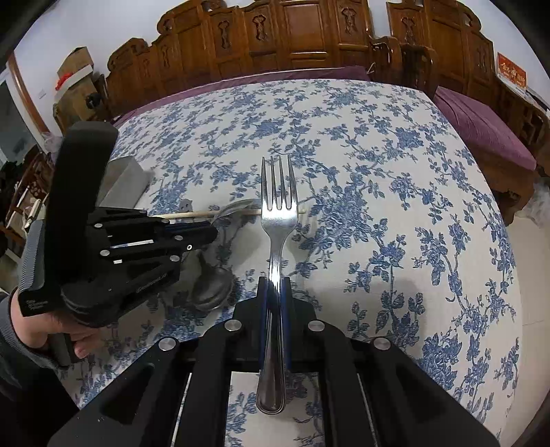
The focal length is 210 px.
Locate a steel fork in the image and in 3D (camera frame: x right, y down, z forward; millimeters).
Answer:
[279, 220], at (4, -8, 148)

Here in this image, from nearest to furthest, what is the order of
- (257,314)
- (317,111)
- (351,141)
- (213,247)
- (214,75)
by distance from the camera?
(257,314) < (213,247) < (351,141) < (317,111) < (214,75)

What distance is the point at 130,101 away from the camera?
1230 mm

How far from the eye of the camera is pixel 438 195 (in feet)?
0.637

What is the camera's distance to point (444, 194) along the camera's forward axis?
19.3cm

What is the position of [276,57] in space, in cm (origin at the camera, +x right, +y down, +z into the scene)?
(1.6, -95.2, 86.3)

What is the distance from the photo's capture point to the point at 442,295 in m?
0.138

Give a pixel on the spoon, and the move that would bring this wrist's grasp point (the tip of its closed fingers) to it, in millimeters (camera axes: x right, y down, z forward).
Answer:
(237,208), offset (-40, -62, 99)

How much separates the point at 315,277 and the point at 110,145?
0.171m

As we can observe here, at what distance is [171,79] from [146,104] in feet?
1.029

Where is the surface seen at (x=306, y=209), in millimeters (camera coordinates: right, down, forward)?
(33, -23, 216)

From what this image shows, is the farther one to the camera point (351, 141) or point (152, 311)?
point (351, 141)

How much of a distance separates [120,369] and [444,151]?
51.9cm

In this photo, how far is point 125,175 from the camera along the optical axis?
256mm

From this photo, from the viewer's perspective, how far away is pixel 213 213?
230mm

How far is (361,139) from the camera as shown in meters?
0.268

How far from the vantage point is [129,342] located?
0.542 feet

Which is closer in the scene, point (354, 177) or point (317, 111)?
point (354, 177)

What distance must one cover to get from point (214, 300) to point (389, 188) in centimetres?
21.6
